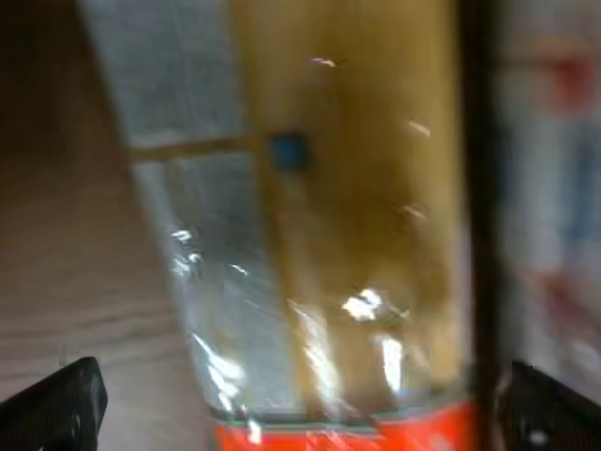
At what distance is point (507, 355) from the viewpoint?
0.123m

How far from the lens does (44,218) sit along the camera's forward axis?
0.147m

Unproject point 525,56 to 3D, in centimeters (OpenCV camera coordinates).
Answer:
(5.1, -3.8, 9.4)

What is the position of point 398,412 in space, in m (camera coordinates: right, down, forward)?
(0.028, 0.053, 0.117)

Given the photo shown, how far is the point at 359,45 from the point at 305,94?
15 millimetres

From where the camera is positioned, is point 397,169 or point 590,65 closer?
point 590,65

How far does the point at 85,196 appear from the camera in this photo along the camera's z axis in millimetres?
142

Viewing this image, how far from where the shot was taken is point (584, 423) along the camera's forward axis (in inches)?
2.61

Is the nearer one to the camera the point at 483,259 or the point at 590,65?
the point at 590,65

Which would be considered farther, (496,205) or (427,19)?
(496,205)

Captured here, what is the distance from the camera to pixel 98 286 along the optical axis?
15.4 cm

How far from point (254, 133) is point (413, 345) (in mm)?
69

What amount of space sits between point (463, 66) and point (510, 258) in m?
0.054

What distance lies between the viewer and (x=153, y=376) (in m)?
0.165

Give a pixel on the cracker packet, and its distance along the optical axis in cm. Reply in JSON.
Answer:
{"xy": [332, 240], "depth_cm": 10.1}

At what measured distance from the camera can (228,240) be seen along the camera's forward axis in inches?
4.08

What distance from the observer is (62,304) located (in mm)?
159

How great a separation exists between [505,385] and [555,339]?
0.059ft
